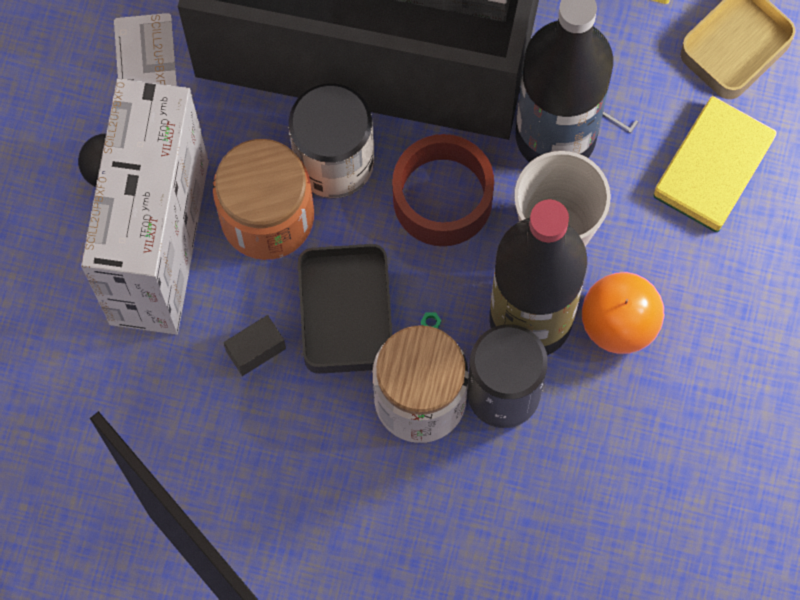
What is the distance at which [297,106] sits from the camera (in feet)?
6.749

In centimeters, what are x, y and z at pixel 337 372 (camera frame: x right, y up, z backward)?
(-5.6, -6.5, -210.5)

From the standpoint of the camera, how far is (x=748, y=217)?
214.3 cm

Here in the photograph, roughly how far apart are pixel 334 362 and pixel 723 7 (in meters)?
0.498

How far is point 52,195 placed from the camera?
2.152 meters

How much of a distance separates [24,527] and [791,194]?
760 mm

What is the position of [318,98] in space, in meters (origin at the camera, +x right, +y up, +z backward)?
(-0.072, 0.178, -2.059)

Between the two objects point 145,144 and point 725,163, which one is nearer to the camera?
point 145,144

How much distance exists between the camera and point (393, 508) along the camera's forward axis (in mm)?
2072

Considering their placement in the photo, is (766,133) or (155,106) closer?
(155,106)

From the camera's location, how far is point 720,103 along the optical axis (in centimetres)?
214.6

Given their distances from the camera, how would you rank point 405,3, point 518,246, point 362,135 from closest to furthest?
point 518,246 → point 362,135 → point 405,3

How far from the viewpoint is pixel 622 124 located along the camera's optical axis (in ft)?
7.098

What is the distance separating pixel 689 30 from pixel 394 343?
1.474ft

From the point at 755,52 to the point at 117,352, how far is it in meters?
0.656

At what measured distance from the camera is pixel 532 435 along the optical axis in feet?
6.853

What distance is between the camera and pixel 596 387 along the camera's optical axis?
2100mm
